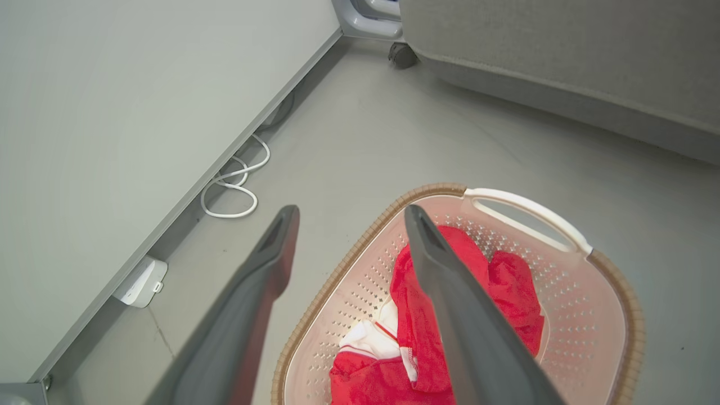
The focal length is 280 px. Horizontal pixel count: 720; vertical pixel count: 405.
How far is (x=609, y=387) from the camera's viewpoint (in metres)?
0.189

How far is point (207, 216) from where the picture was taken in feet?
1.913

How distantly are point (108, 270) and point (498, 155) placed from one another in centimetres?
70.3

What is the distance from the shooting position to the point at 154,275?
0.526 meters

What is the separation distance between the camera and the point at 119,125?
0.394 m

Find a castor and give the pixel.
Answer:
(403, 53)

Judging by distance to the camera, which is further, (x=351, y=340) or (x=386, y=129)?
(x=386, y=129)

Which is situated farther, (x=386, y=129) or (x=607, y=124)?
(x=386, y=129)

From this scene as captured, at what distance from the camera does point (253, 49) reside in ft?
1.648

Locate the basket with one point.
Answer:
(625, 293)

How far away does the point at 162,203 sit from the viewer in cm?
49.2

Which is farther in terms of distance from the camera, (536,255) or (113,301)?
(113,301)

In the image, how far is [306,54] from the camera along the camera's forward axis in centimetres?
59.8

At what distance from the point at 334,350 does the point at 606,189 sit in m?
0.432

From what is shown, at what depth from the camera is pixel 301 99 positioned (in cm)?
67.4

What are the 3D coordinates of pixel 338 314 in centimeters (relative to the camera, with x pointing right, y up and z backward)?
(-2.4, -13.7, -30.7)

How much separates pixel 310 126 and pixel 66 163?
1.341 ft

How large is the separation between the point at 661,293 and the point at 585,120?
0.785 ft

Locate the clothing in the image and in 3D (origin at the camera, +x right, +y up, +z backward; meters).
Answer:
(507, 275), at (0.150, -0.084, -0.278)

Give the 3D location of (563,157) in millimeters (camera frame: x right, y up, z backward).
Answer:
(317, 55, -421)
